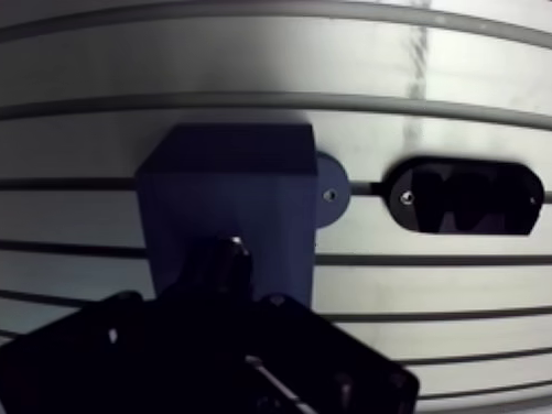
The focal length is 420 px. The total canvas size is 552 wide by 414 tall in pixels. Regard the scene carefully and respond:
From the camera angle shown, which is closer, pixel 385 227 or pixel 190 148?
pixel 190 148

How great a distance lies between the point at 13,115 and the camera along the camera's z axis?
0.754 ft

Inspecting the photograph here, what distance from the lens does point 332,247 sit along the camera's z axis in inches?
10.15

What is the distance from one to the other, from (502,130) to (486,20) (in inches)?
2.55

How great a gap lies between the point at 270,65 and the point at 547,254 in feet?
0.76

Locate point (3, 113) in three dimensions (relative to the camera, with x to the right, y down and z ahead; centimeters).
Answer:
(-17.9, -6.2, 23.0)

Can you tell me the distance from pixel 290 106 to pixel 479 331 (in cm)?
22.3

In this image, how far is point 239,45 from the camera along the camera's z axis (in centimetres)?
20.5

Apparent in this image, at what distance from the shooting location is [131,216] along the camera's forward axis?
0.26m

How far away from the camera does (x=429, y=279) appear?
0.877ft

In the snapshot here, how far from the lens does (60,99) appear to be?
0.22m

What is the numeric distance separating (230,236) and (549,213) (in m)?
0.21

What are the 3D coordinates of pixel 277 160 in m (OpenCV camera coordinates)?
(0.000, -0.019, 0.176)

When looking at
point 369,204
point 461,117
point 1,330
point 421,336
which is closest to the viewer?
point 461,117

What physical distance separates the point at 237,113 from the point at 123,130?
67mm

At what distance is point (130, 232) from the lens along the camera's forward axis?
0.26 m

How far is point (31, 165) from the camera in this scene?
0.788ft

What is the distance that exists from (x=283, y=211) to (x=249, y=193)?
0.02m

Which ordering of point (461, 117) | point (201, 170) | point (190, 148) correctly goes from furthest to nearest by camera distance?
1. point (461, 117)
2. point (190, 148)
3. point (201, 170)

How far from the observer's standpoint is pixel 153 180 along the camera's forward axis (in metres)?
0.17

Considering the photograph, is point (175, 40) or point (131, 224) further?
point (131, 224)

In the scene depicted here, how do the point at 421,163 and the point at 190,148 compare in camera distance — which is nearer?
the point at 190,148

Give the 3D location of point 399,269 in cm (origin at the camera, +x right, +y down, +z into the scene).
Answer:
(8.0, 4.0, 26.4)
